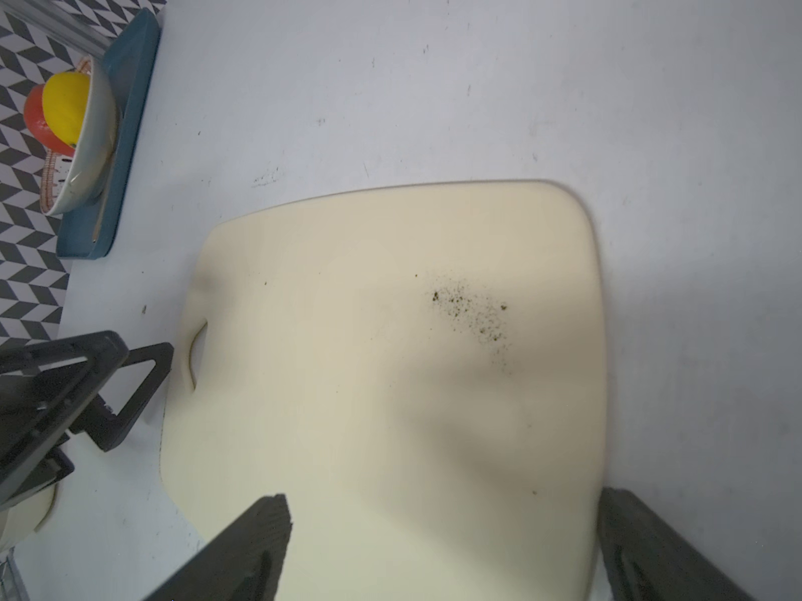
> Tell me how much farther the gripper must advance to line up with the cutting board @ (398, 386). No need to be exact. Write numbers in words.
two inches
